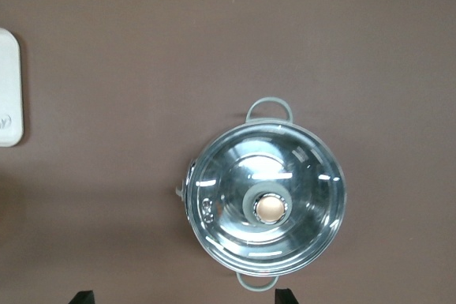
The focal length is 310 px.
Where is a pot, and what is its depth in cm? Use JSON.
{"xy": [262, 193], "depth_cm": 42.3}
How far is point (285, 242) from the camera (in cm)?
51.9
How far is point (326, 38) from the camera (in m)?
0.56
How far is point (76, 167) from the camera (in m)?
0.61
